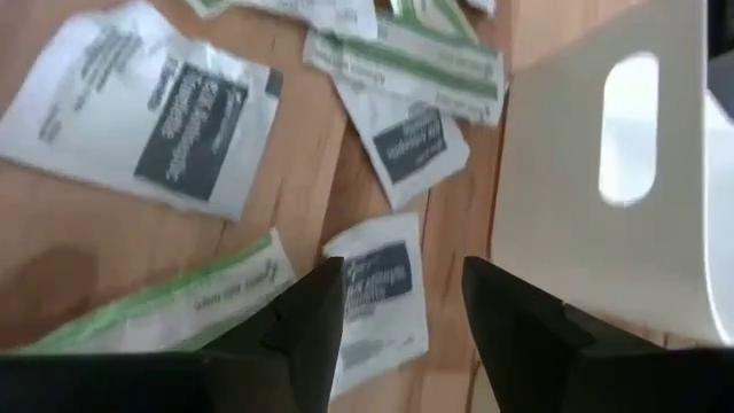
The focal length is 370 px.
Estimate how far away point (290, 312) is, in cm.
7.0
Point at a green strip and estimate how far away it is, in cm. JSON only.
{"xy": [135, 305], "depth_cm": 9.3}
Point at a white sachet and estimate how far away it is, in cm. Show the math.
Position in the image: (379, 247)
Endpoints: (372, 219), (380, 373)
Apparent size = √((380 - 372)² + (373 - 219)²) = 154 px
Real size ≈ 5.6 cm
Depth = focal length × real size / apparent size = 370 × 5.6 / 154 = 13.5 cm
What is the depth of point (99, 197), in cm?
9.1
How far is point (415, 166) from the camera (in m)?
0.151
